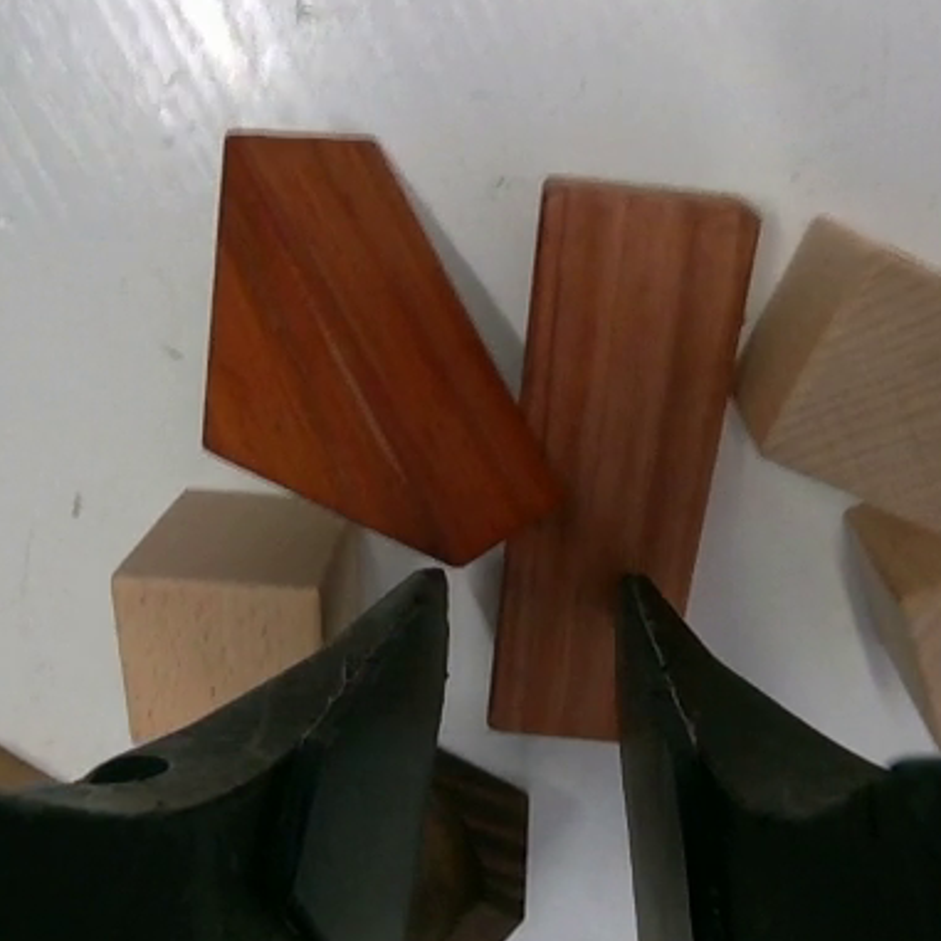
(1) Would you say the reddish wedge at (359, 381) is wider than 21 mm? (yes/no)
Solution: Yes.
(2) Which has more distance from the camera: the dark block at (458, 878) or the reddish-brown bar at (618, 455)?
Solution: dark block
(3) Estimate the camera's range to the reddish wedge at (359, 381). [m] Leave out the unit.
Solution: 0.120
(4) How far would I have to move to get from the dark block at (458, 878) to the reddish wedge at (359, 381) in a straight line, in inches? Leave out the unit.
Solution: 3.6
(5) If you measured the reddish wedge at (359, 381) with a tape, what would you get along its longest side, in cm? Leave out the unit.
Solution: 5.4
